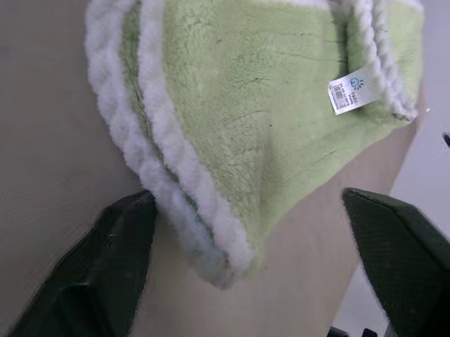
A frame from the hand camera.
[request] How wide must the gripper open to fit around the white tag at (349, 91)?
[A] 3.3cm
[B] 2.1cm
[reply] [A]
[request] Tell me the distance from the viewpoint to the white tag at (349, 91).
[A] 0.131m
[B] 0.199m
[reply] [B]
